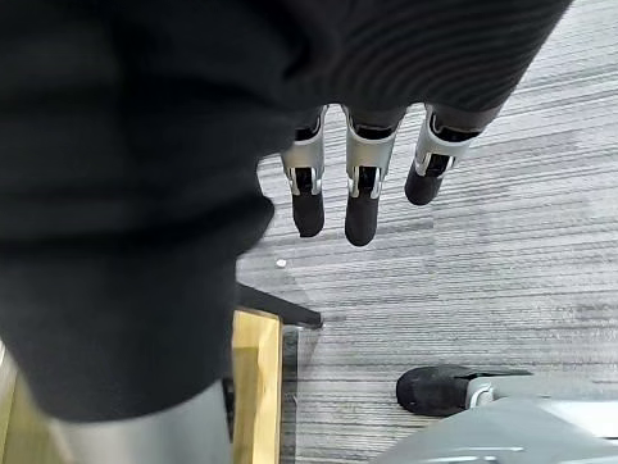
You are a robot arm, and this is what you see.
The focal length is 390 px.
Measured from the camera, the surface at (96, 178) is 4.5 centimeters away.
Measured from the camera, the surface at (200, 335) is 5.5 centimeters away.
Measured from the camera, the surface at (225, 348) is 6.1 centimeters away.
Measured from the camera, the surface at (534, 331) is 45.4 centimeters away.
Measured from the camera, the surface at (466, 447) is 13.5 centimeters away.
Measured from the camera, the surface at (604, 33) is 52.4 centimeters away.
In camera coordinates, the surface at (601, 348) has a depth of 42.4 centimeters.
The distance of the surface at (534, 331) from the surface at (601, 348) is about 7.4 centimeters.
